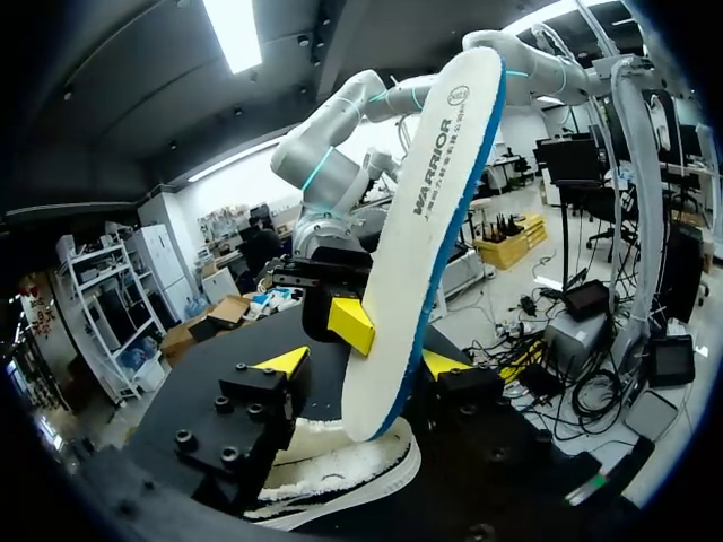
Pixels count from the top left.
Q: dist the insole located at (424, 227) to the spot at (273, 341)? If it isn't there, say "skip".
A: Estimated: 0.504 m.
